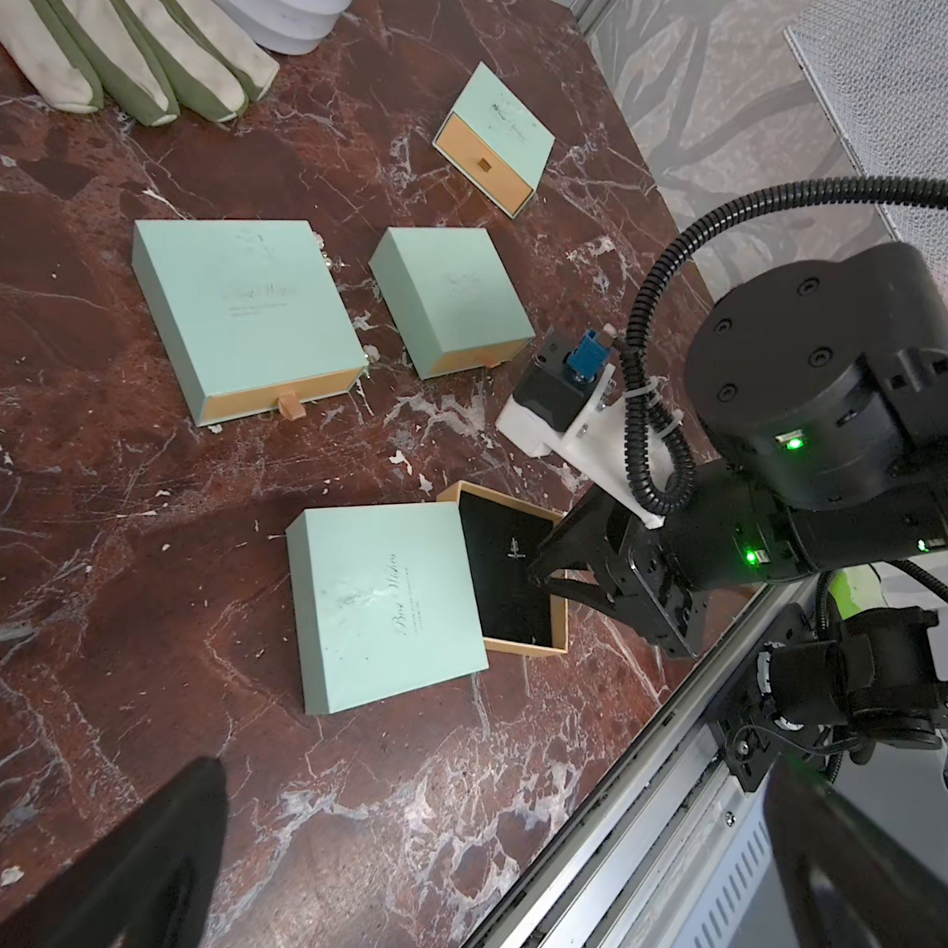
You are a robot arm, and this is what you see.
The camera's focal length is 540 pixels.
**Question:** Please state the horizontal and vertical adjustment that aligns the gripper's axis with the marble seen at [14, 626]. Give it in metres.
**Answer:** Left: 0.198 m / down: 0.063 m.

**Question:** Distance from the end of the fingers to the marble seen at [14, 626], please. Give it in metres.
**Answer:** Roughly 0.235 m.

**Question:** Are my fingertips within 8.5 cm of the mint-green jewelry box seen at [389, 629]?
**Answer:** no

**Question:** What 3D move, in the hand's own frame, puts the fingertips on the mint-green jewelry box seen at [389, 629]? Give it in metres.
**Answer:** Left: 0.054 m / down: 0.100 m / forward: 0.151 m.

